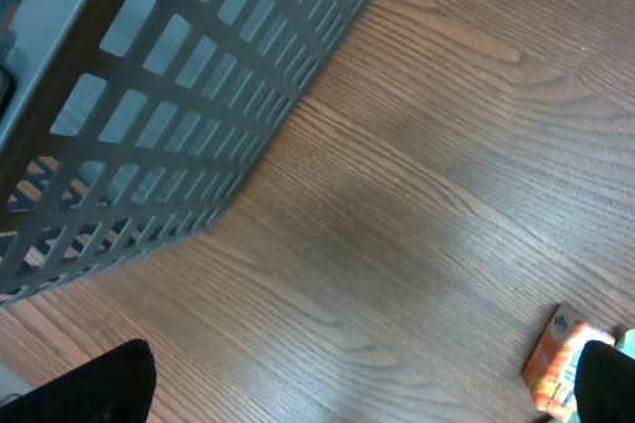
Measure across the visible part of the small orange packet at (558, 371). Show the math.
Physical size ≈ 7.4 cm
Edge pixels: (537, 409), (586, 323)
Apparent size = √((586 − 537)² + (409 − 323)²) = 99 px
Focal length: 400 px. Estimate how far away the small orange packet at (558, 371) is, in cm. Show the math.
Depth = focal length × physical size ÷ apparent size = 400 × 7.4 ÷ 99 = 29.9 cm
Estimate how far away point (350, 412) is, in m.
0.377
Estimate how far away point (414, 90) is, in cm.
35.4
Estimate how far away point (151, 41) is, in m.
0.155
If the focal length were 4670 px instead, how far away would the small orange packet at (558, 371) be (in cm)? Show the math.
Depth = focal length × physical size ÷ apparent size = 4670 × 7.4 ÷ 99 = 349.1 cm
